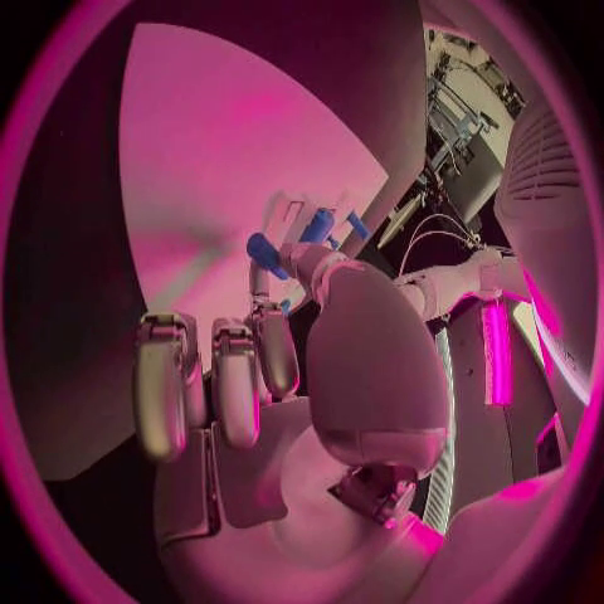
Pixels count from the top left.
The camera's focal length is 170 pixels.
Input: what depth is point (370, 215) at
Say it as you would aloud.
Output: Forty centimetres.
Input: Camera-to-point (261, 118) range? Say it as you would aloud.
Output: Seven centimetres.
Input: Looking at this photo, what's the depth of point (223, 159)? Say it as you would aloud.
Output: Eight centimetres.
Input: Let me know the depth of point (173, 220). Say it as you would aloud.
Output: Eight centimetres.
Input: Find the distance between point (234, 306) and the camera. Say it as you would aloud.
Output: Twenty-one centimetres.
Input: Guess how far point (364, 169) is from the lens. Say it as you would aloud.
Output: Nineteen centimetres.
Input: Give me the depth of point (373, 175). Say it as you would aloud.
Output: Twenty-three centimetres.
